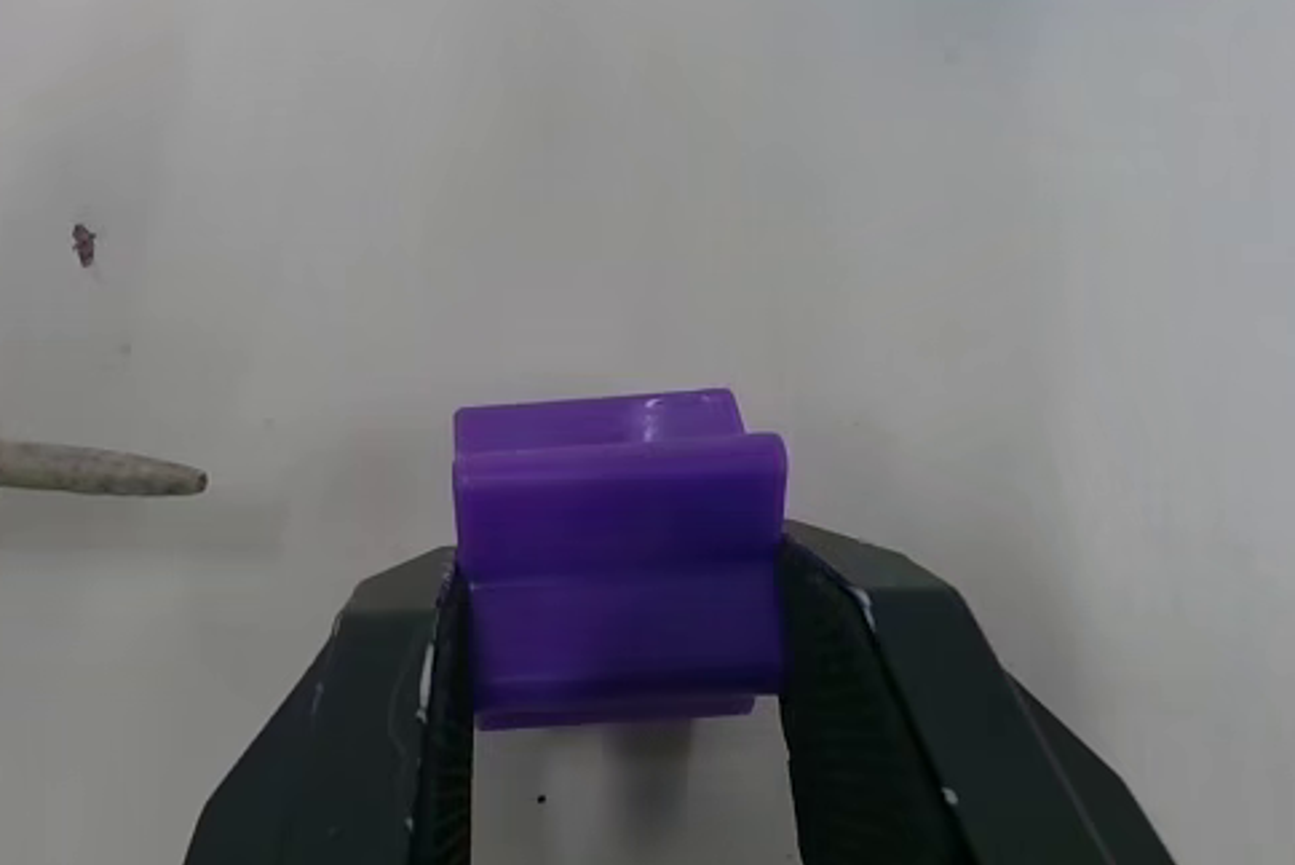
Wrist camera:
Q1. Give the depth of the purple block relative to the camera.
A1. 3.5 inches, roughly.

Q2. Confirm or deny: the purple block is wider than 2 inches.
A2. no

